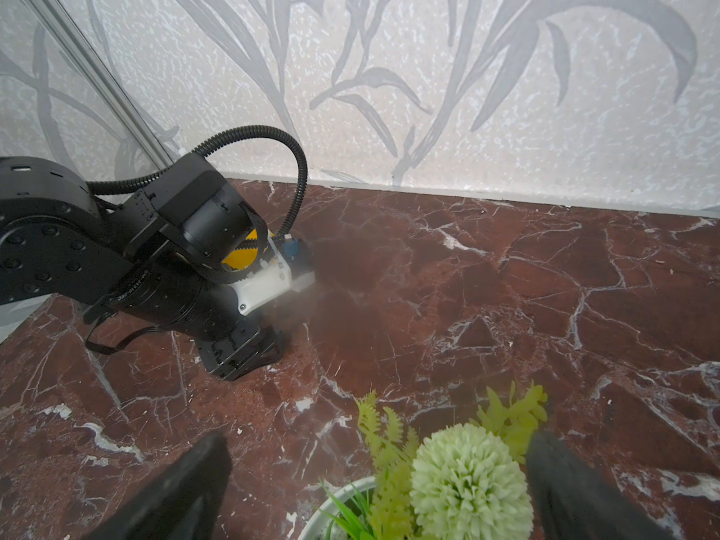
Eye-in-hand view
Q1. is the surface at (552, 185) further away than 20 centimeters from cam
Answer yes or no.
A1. Yes

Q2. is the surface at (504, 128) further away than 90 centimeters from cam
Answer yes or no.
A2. No

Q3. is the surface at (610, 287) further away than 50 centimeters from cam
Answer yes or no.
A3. No

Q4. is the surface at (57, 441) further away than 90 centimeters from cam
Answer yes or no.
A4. No

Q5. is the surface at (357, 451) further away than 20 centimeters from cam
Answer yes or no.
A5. Yes

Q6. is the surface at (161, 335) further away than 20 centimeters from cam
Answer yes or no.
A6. Yes

